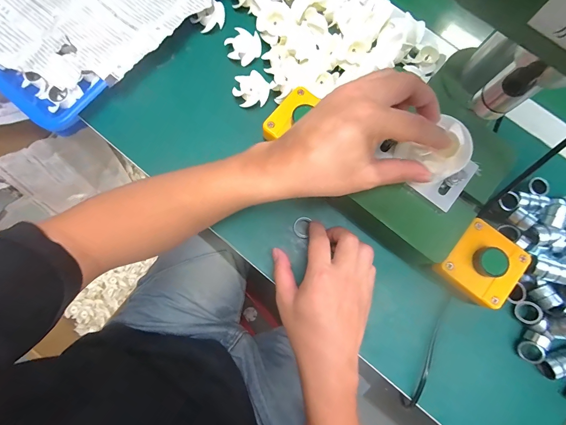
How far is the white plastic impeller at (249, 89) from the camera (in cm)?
37.3
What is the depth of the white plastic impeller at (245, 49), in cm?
38.6
